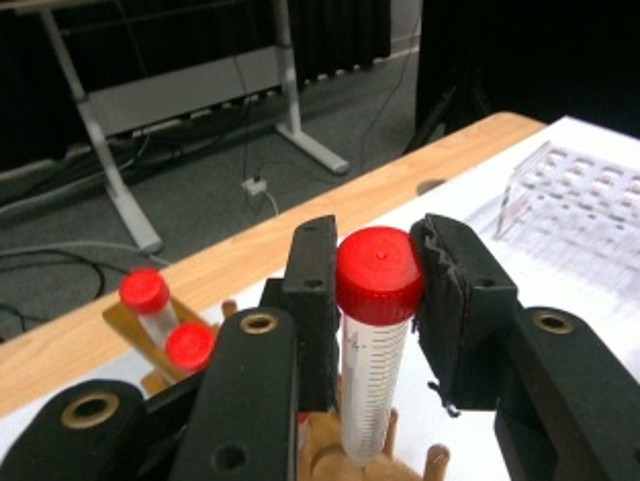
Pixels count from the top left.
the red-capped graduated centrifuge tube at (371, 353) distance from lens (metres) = 0.10
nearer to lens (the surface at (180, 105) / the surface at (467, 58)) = surface at (467, 58)
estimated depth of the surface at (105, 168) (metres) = 1.55
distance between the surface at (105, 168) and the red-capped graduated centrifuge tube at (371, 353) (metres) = 1.65
